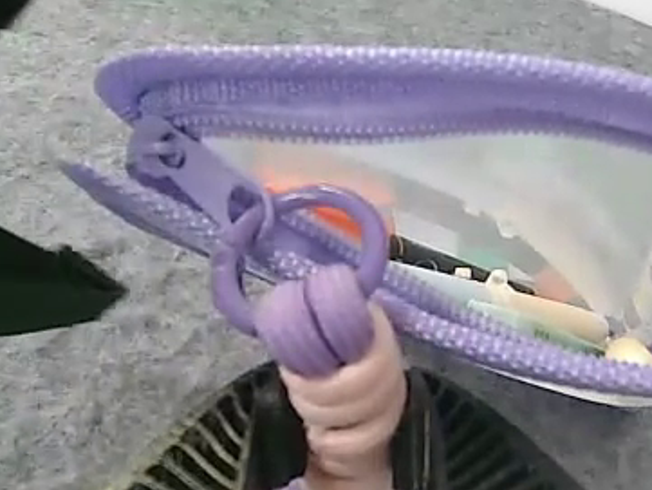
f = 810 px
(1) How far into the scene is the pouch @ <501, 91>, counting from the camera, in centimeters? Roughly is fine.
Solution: The pouch @ <501, 91> sits about 11 centimeters away.
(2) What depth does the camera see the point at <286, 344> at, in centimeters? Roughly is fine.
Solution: The point at <286, 344> sits about 11 centimeters away.
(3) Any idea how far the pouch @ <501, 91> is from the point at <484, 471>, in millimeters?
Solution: I get 50 millimeters.
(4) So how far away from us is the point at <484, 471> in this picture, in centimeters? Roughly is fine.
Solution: Estimated at 10 centimeters.
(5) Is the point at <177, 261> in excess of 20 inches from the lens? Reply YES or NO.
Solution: NO
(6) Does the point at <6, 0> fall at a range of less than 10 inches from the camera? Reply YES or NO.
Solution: YES
